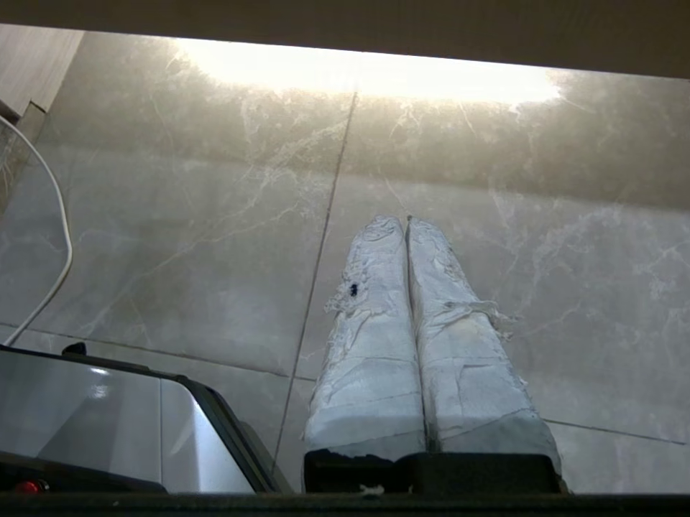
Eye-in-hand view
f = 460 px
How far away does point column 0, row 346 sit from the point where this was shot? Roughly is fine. About 0.47 m
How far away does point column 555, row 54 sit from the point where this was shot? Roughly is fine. About 0.53 m
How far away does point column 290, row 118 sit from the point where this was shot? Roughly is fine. About 0.80 m
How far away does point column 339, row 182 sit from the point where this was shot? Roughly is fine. About 0.75 m
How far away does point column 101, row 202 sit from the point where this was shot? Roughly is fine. About 0.79 m
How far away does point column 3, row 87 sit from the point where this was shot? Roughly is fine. About 0.78 m
